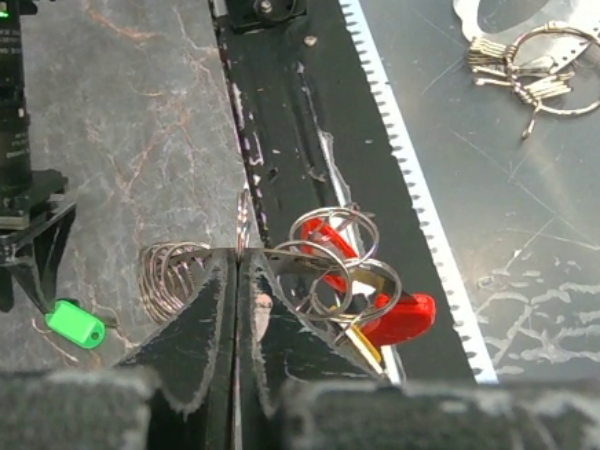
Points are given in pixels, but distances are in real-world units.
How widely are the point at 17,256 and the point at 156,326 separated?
0.449 ft

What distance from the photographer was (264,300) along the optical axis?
0.111 meters

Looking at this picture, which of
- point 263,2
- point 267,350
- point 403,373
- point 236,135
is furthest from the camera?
point 263,2

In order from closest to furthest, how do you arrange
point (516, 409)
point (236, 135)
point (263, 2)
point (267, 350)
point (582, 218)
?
point (516, 409)
point (267, 350)
point (582, 218)
point (236, 135)
point (263, 2)

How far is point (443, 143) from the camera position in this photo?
0.475 m

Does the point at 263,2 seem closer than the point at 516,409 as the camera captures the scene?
No

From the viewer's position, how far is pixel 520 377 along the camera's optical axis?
1.335 ft

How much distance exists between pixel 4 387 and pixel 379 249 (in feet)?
1.358

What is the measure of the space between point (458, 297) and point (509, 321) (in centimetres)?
3.6

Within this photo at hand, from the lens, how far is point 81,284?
43.9 centimetres

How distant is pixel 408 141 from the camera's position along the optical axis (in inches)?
18.76

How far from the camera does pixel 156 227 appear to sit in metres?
0.455

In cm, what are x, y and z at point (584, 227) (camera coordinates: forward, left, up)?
(44.5, -20.2, -0.1)

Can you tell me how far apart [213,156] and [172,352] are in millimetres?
401

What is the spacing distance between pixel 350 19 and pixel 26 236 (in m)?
0.342

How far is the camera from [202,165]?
47.4 cm

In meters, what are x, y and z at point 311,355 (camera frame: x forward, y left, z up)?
(0.086, -0.001, -0.018)

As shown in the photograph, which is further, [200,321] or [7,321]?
[7,321]

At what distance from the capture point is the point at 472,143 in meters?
0.474

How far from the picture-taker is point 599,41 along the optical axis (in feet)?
1.635

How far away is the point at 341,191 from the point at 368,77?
110 millimetres

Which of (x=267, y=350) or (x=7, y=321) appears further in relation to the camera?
(x=7, y=321)

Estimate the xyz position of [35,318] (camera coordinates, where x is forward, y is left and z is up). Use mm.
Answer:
(430, 197, -70)
